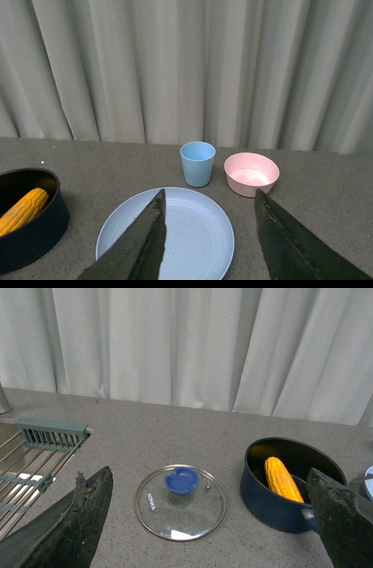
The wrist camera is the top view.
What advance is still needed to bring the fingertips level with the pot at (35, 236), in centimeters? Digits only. 16
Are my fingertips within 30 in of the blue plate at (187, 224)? Yes.
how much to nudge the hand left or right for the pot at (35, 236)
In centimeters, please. 25 left
